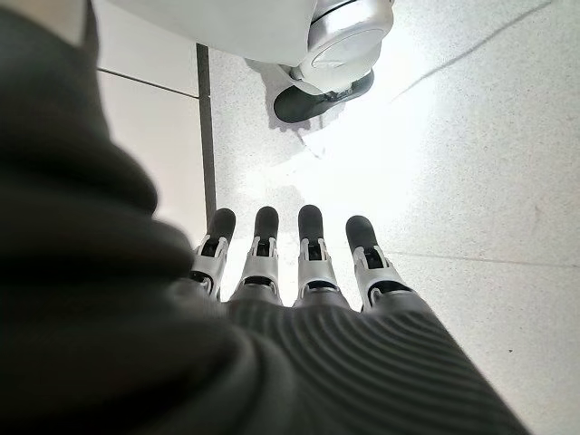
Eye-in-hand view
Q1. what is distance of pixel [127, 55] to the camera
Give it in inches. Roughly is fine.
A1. 13 in

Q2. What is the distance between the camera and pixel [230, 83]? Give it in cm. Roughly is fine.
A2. 57 cm

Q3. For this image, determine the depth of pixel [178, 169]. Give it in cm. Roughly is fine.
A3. 43 cm

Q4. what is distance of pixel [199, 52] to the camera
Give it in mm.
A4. 516 mm

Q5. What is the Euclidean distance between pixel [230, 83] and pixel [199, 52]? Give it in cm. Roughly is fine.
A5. 8 cm

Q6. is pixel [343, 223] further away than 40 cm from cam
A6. yes

